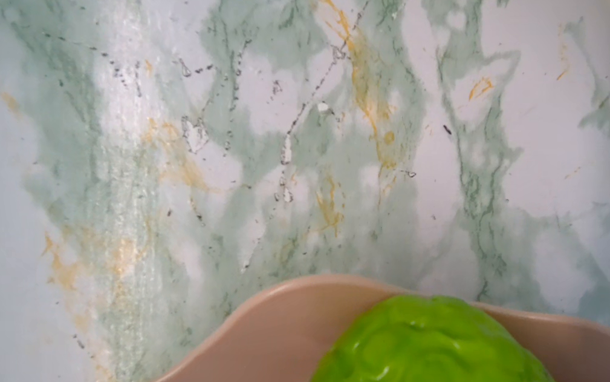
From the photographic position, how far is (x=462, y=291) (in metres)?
0.169

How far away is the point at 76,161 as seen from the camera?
0.614 feet

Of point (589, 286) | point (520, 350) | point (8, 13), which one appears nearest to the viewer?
point (520, 350)

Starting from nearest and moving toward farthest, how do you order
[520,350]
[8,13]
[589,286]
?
[520,350] < [589,286] < [8,13]

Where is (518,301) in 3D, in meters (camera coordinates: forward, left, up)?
(0.166, -0.098, -0.048)

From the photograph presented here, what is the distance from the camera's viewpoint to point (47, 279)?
0.622 ft

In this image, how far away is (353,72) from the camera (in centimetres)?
17.3

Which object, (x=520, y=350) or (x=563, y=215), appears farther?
(x=563, y=215)

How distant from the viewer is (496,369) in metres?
0.076

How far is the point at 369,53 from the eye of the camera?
172 millimetres

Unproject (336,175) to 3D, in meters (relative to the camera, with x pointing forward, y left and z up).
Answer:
(0.175, -0.015, 0.006)

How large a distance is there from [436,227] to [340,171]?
4.8 centimetres

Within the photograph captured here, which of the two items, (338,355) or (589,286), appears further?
(589,286)

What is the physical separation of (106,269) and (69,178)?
3.5cm

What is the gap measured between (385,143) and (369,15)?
49 millimetres

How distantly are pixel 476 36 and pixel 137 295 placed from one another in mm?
173

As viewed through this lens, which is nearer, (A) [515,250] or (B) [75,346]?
(A) [515,250]

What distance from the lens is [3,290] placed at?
19.2 centimetres

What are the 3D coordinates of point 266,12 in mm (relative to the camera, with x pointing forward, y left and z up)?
(177, 12, 66)

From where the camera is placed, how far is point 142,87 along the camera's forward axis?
0.602 ft

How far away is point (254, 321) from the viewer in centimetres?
12.2

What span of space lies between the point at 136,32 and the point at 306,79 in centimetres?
6.5

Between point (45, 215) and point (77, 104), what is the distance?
42mm
